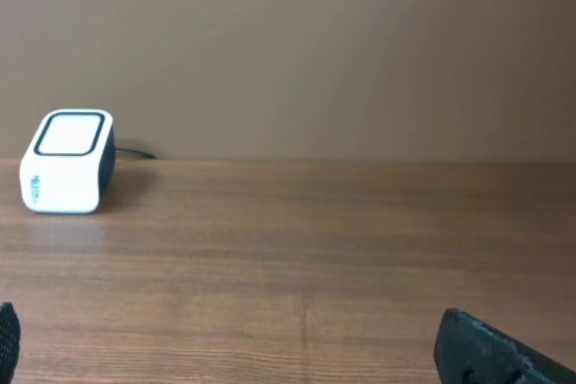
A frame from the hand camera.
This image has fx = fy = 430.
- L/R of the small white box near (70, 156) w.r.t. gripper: left
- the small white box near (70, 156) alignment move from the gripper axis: left by 0.181 m and down by 0.118 m
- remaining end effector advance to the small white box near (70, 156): 0.378 m
